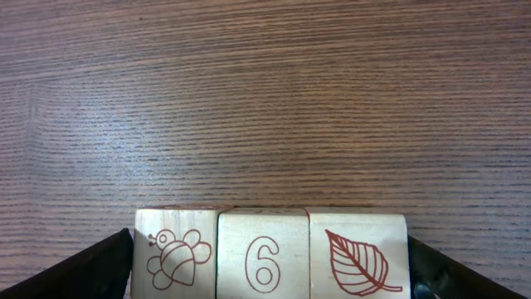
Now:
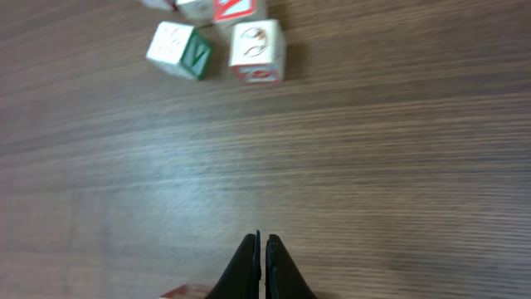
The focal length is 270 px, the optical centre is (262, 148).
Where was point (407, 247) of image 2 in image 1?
[506, 137]
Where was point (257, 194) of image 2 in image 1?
[290, 76]
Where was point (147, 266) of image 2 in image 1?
[108, 189]
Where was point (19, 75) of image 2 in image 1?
out of view
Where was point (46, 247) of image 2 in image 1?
out of view
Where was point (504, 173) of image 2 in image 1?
out of view
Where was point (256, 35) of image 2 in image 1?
out of view
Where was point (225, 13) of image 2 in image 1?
out of view
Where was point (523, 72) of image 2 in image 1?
out of view
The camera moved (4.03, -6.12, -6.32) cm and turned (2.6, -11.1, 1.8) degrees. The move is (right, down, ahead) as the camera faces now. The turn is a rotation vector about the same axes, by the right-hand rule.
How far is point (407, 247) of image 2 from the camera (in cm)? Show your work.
In image 1: (506, 137)
Lens distortion: small
Corrected for the turn = (506, 137) rotated by (-2.6, 11.1, -1.8) degrees = (622, 138)
Shift in x = 622 - 407 = 215 px
Pixels from centre = 622 - 262 = 360 px
Depth = (focal length × move right - pixels from centre × move ahead) / shift = (270 × 4.03 - 360 × (-6.32)) / 215 = (1088.1 - (-2275.2)) / 215 = 3363.3 / 215 = 15.6 cm
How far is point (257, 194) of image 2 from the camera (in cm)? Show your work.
In image 1: (290, 76)
Lens distortion: small
Corrected for the turn = (290, 76) rotated by (-2.6, 11.1, -1.8) degrees = (342, 85)
Shift in y = 85 - 194 = -109 px
Pixels from centre = 85 - 148 = -63 px
Depth = (focal length × move down - pixels from centre × move ahead) / shift = (270 × (-6.12) - (-63) × (-6.32)) / (-109) = (-1652.4 - 398.16) / (-109) = -2050.56 / (-109) = 18.8 cm
